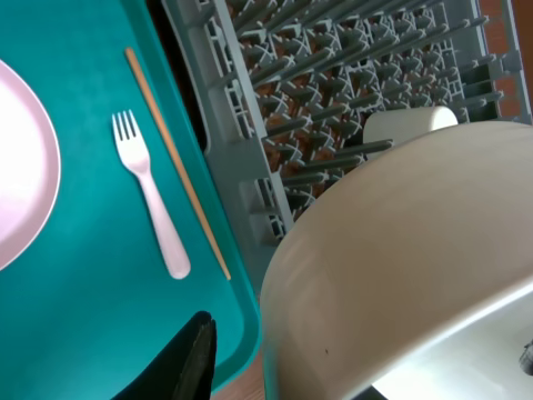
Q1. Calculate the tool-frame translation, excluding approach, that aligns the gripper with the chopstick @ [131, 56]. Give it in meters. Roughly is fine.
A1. 0.11 m left; 0.05 m up

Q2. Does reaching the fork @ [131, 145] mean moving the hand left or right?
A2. Left

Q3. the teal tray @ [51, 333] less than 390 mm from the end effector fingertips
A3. Yes

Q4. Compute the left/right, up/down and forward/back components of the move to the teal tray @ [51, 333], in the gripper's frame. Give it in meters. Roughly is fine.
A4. 0.16 m left; 0.15 m down; 0.14 m forward

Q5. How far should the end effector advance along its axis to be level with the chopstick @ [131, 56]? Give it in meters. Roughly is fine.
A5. 0.28 m

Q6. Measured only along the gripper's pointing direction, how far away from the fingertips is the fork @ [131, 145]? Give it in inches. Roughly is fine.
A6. 9 in

